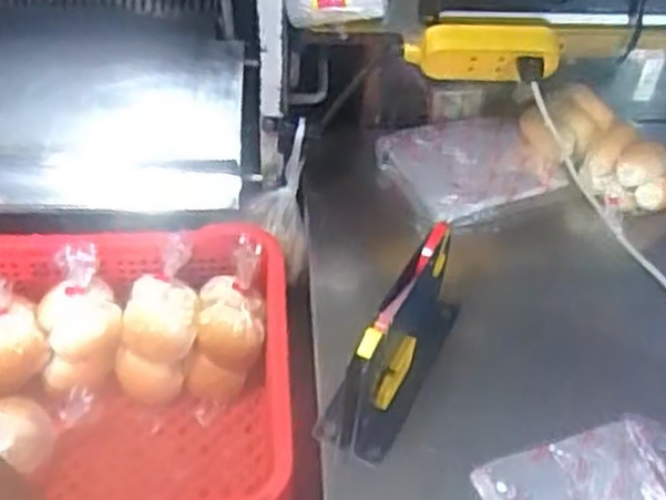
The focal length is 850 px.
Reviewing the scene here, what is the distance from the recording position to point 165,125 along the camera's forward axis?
1.03 metres

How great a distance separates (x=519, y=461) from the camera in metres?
0.80

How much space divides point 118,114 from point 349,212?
12.65 inches

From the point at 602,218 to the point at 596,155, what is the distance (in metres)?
0.07

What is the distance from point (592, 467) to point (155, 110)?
24.98 inches

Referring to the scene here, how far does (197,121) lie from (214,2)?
0.15 m

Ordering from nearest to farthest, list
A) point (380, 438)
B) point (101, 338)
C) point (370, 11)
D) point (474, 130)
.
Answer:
point (380, 438) → point (370, 11) → point (101, 338) → point (474, 130)

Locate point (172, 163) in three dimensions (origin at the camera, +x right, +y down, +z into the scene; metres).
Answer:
(-0.199, -0.107, 1.029)

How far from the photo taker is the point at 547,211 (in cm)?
103.9

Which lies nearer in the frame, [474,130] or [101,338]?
[101,338]

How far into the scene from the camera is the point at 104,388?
105.9 cm

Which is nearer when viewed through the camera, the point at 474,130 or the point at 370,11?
the point at 370,11

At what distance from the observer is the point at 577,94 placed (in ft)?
3.54

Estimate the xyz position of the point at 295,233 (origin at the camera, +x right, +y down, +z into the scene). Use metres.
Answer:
(-0.046, -0.021, 1.017)

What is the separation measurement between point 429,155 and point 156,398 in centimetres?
45.5

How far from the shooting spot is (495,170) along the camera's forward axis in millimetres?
1025

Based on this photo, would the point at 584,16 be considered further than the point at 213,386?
No

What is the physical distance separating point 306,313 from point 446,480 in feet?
1.02

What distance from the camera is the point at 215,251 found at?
3.271ft

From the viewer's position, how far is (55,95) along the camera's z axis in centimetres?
103.8

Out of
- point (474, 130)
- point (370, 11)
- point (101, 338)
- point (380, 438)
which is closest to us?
point (380, 438)

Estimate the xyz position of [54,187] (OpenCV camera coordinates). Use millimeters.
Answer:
(-340, -76, 1012)

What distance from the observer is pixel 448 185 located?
100.0 centimetres
